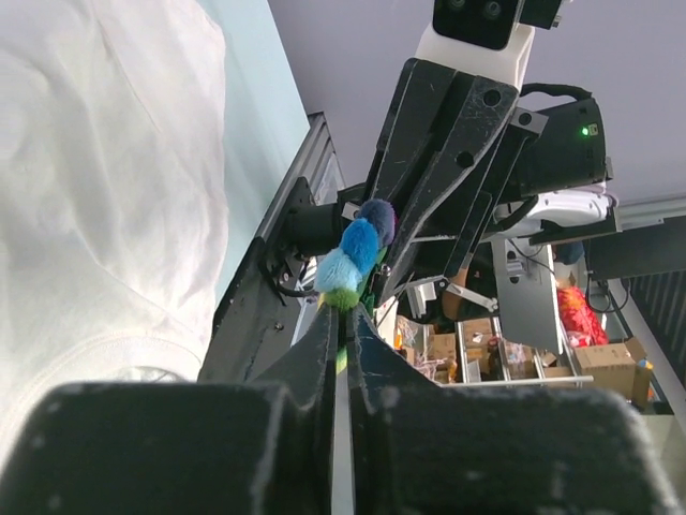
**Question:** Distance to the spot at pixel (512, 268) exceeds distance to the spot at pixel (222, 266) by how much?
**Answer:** 71.8 cm.

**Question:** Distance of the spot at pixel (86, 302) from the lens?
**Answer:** 23.4 cm.

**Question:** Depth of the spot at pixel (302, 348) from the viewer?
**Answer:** 10.1 cm.

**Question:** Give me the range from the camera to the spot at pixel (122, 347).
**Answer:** 25.5 cm.

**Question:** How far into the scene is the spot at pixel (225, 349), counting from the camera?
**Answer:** 36.5 cm.

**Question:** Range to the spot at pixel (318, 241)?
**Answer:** 50.4 cm.

